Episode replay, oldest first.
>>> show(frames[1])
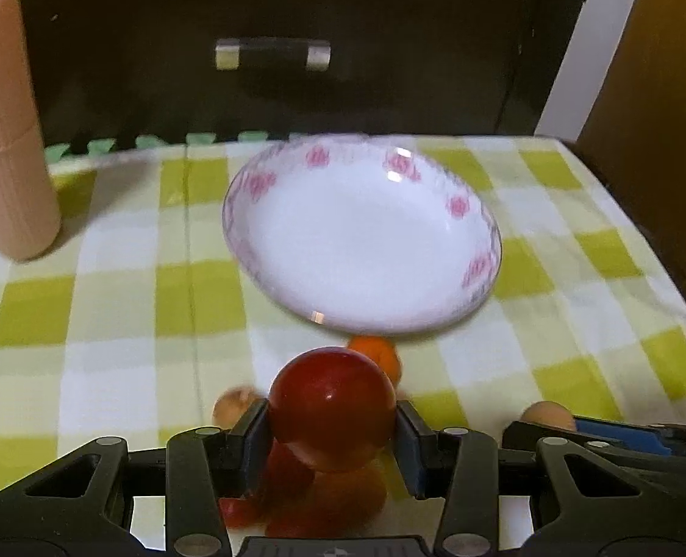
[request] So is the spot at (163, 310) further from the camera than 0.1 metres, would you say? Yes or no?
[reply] Yes
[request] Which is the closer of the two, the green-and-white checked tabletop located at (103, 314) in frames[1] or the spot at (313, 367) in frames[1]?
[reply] The spot at (313, 367) in frames[1].
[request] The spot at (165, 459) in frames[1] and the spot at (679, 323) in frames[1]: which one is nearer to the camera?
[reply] Looks like the spot at (165, 459) in frames[1].
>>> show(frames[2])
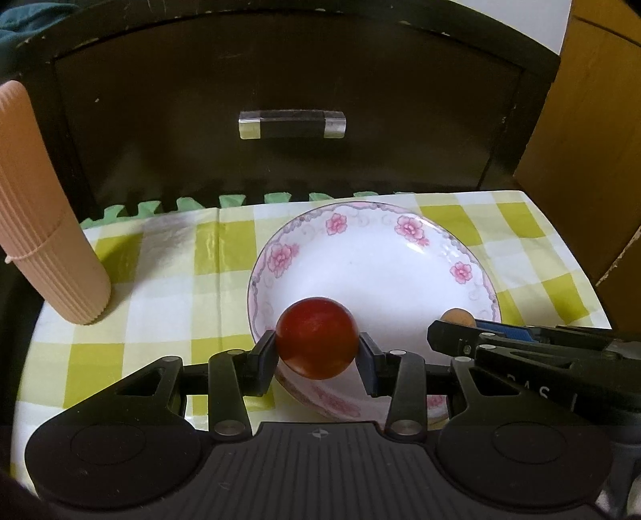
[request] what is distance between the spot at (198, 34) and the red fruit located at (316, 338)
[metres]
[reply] Somewhere around 0.230 metres.
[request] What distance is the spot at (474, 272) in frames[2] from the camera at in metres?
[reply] Looks like 0.217 metres.
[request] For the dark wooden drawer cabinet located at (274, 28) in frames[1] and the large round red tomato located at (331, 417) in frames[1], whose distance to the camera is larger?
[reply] The dark wooden drawer cabinet is the more distant one.
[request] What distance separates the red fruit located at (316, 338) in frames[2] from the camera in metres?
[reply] Roughly 0.124 metres from the viewpoint.
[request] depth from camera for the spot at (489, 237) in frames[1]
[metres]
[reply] About 0.296 metres from the camera.
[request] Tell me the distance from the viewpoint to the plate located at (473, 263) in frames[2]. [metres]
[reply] 0.220 metres.
